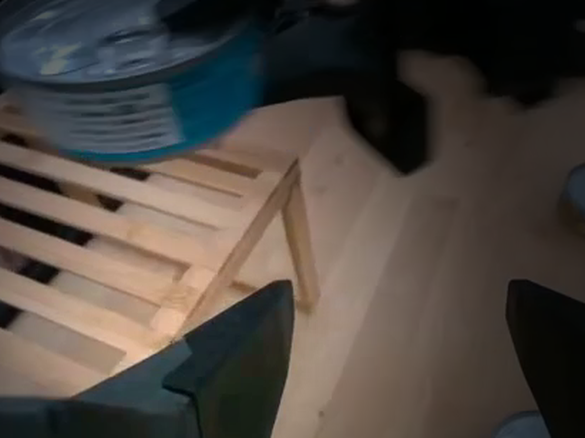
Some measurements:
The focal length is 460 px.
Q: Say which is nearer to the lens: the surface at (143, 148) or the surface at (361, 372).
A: the surface at (143, 148)
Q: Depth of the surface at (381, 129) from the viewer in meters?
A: 0.227 m
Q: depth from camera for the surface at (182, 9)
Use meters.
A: 0.165 m
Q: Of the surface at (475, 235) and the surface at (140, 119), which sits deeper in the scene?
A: the surface at (475, 235)
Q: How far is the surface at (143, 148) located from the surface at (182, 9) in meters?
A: 0.050 m
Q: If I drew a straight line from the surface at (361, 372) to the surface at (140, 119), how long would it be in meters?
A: 0.281 m
